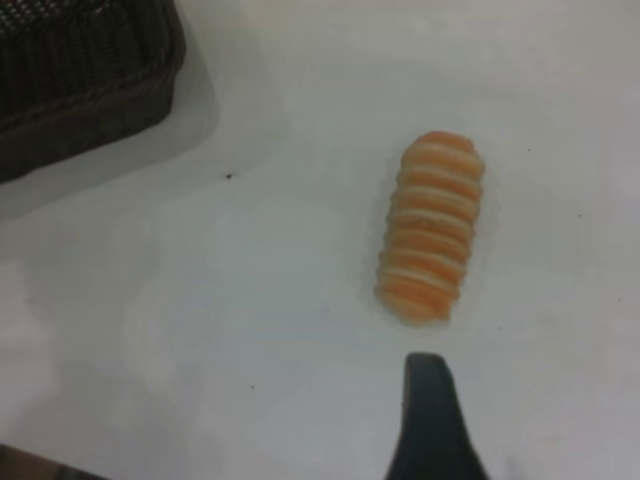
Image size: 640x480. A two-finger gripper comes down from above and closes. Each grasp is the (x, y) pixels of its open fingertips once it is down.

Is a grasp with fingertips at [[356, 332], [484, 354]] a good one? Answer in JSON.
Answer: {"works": false, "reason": "slips"}

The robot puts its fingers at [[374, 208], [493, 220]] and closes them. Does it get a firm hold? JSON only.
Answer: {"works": true}

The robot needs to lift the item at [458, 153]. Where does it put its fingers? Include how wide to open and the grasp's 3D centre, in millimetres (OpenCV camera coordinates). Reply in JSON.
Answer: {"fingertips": [[373, 219], [488, 240]], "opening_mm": 85, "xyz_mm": [85, -11, 452]}

